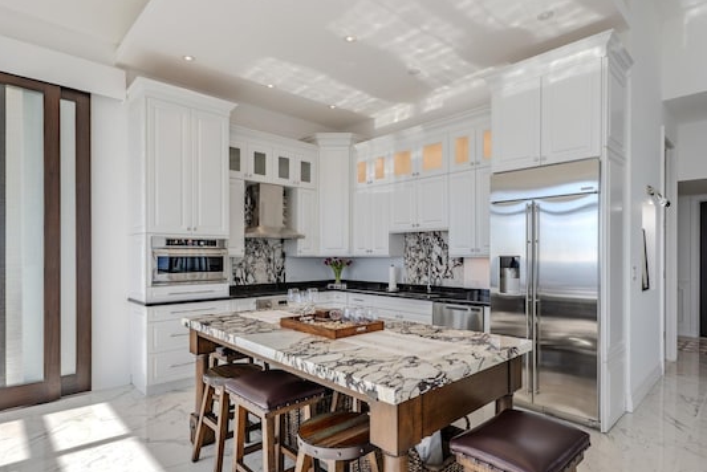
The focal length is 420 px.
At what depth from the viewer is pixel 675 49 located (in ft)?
13.7

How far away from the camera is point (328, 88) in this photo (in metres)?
4.73

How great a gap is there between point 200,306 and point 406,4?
3.21 m

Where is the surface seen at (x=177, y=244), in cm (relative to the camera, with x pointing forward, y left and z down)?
(427, 172, 9)

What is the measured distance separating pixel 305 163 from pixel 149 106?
1.96 metres

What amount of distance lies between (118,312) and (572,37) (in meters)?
4.78

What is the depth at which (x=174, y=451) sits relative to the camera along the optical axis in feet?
9.18

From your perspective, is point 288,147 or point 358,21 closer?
point 358,21

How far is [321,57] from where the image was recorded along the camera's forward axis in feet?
13.2

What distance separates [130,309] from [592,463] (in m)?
4.14

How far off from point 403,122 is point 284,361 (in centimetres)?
426

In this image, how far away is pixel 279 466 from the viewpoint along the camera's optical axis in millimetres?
2449

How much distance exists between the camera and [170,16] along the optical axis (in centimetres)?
338

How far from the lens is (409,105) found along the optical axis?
526 centimetres

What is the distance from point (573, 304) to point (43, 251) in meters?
4.43

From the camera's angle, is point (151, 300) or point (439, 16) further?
point (151, 300)

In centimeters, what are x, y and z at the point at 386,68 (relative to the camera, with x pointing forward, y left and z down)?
(419, -33, -163)

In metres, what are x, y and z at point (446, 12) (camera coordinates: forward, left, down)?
(3.19, -0.70, -1.66)

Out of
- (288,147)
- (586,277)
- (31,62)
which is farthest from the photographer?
(288,147)

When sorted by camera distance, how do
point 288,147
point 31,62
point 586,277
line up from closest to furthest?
point 586,277 → point 31,62 → point 288,147

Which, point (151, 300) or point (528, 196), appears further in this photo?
point (151, 300)

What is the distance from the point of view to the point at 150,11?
11.0 ft

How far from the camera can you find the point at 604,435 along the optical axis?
9.50 ft
